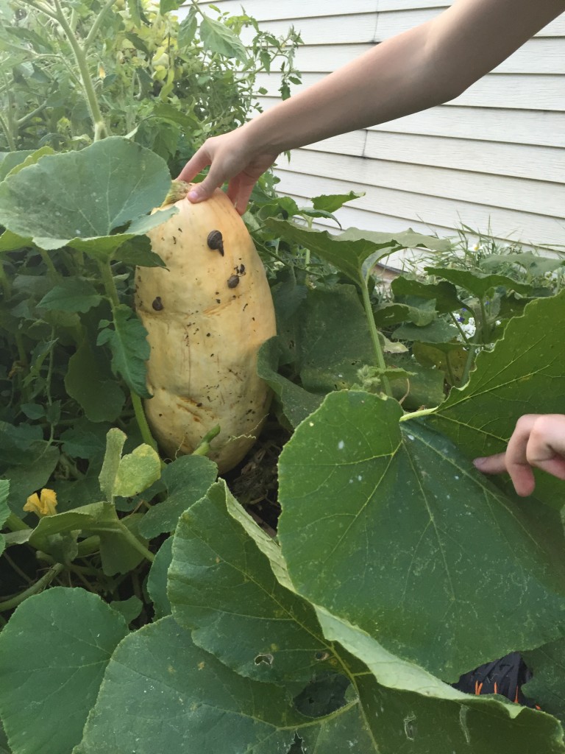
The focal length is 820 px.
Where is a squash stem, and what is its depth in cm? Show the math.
Location: (375, 335)
Edges: (362, 273), (388, 397)
Size in pixels = √((388 − 362)² + (397 − 273)²) = 127 px
Real size ≈ 18.5 cm
Depth = focal length × real size ÷ size in pixels = 820 × 18.5 ÷ 127 = 119.4 cm
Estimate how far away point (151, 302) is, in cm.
118.0
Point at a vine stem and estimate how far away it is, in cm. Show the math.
Location: (134, 396)
Edges: (102, 261), (157, 451)
Size in pixels = √((157 − 102)² + (451 − 261)²) = 198 px
Real size ≈ 25.6 cm
Depth = focal length × real size ÷ size in pixels = 820 × 25.6 ÷ 198 = 106.0 cm
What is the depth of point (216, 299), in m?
1.180
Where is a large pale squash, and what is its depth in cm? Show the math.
Location: (206, 331)
Edges: (187, 184), (221, 471)
Size in pixels = √((221 − 187)² + (471 − 184)²) = 289 px
Real size ≈ 42.0 cm
Depth = focal length × real size ÷ size in pixels = 820 × 42.0 ÷ 289 = 119.2 cm
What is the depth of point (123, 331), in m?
1.048
